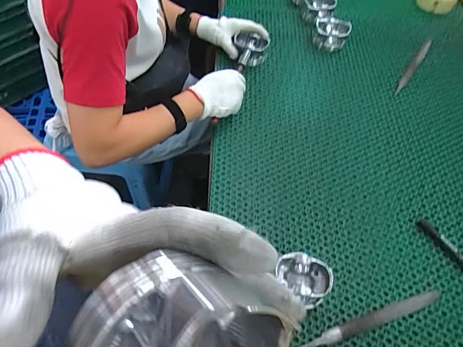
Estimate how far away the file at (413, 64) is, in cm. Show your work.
Endpoints: (431, 39), (394, 95)
True span: about 16.1 cm
Span in pixels = sqrt((431 - 394)^2 + (95 - 39)^2) = 67 px
Focal length: about 350 px
Depth = focal length * true span / span in pixels = 350 * 16.1 / 67 = 84.1 cm
